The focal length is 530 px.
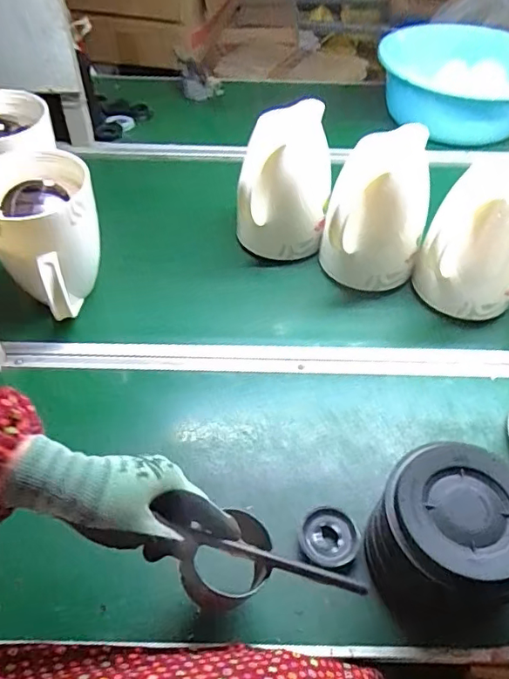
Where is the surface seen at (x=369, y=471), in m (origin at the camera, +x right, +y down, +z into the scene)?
(0.140, 0.162, 0.647)

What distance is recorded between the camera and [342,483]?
2.083 ft

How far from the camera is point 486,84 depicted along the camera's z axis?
1254 mm

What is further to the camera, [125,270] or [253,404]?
[125,270]

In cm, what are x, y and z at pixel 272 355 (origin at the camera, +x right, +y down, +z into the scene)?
(2.6, 2.3, 75.7)

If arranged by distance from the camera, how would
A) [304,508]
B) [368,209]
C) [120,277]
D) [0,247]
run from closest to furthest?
1. [304,508]
2. [0,247]
3. [368,209]
4. [120,277]

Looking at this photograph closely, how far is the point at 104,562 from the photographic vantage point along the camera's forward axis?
55.9 cm

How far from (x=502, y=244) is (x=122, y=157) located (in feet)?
2.30

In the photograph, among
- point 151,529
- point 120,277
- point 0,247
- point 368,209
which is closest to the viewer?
point 151,529

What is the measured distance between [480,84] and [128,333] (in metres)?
1.05

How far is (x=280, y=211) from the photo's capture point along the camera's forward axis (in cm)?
80.3

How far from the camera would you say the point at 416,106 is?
1097mm

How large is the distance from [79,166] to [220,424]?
38.0 cm

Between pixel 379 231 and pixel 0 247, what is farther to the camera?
pixel 379 231

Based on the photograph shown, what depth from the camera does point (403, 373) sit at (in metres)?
0.76

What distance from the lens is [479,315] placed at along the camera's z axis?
2.638ft

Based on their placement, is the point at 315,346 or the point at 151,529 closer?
the point at 151,529

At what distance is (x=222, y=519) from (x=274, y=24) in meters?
1.45

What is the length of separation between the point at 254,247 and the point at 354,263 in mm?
166

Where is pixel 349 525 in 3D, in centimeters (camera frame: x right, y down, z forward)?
(10.5, 20.6, 58.6)

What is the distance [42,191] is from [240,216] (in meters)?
0.28

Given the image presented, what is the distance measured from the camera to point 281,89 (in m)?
1.16

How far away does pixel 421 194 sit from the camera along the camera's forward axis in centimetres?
81.3
